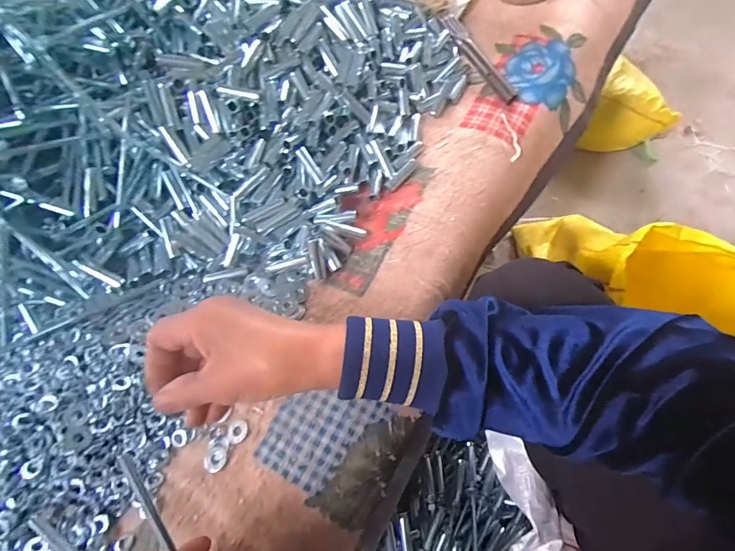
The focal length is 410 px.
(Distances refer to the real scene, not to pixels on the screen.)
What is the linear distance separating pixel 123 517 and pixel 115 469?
3.6 centimetres

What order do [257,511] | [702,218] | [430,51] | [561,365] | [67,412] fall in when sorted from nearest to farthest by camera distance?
[561,365], [257,511], [67,412], [430,51], [702,218]

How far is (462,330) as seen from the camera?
0.804ft

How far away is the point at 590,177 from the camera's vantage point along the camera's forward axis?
40.43 inches

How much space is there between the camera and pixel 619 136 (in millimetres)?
995

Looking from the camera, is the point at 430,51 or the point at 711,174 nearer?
the point at 430,51

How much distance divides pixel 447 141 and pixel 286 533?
1.308ft

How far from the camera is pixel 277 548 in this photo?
0.301 metres

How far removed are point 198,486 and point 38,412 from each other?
0.140 meters

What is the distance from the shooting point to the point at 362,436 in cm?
33.2

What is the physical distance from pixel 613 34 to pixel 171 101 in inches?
22.46

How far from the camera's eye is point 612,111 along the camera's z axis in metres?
0.973

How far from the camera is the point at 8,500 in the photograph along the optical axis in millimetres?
316

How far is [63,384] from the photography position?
351 millimetres

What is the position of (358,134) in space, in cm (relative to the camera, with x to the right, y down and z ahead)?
(-0.8, -15.6, 45.7)

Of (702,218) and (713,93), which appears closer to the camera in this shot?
(702,218)

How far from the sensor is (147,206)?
1.443 ft

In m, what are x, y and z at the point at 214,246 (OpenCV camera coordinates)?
(-0.155, -0.029, 0.435)

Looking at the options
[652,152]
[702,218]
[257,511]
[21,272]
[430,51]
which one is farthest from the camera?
[652,152]

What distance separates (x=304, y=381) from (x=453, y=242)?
0.213 meters

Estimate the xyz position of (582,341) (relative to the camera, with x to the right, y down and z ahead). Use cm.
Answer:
(13.1, 4.0, 24.3)

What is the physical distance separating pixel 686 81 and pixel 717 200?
49.7 cm

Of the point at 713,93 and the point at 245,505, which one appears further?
the point at 713,93
